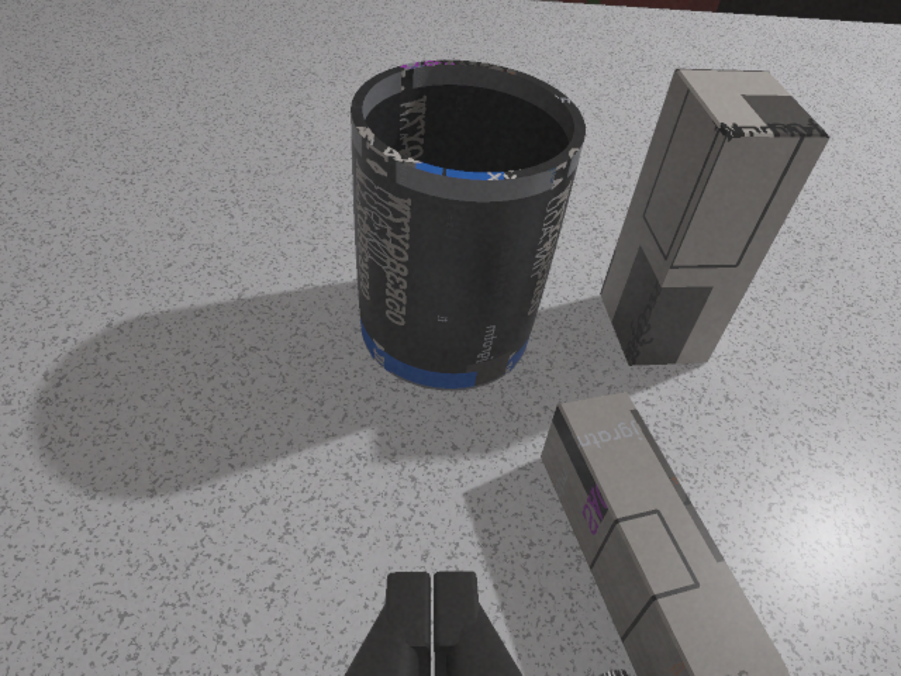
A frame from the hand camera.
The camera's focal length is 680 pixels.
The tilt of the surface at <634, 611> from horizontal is 90°.
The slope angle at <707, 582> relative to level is 0°.
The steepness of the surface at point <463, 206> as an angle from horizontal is 90°.
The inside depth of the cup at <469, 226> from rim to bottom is 4 inches.
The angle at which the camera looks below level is 46°.
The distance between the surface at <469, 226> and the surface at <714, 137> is 3 inches.
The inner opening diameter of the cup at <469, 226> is 3 inches.
